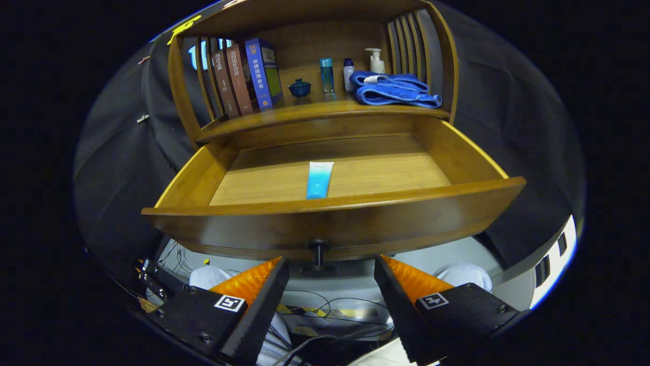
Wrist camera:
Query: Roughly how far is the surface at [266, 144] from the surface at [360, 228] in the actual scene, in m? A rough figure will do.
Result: Approx. 0.38 m.
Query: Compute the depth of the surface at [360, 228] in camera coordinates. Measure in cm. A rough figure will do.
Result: Approx. 13 cm.
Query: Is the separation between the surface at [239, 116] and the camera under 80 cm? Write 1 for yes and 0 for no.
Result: 1
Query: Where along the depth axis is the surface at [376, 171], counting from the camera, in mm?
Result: Approx. 311 mm.
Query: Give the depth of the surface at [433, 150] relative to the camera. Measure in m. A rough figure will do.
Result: Approx. 0.31 m.
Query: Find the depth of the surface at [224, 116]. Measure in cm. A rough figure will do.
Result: Approx. 40 cm.
